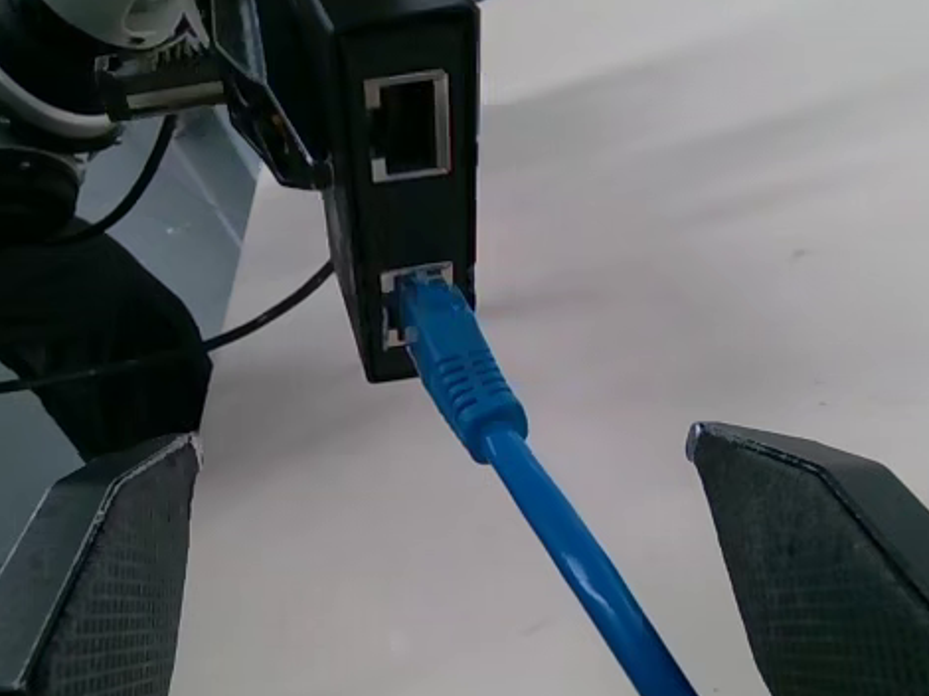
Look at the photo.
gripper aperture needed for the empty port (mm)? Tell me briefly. 12 millimetres or so.
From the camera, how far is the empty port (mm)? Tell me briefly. Roughly 118 millimetres from the viewpoint.
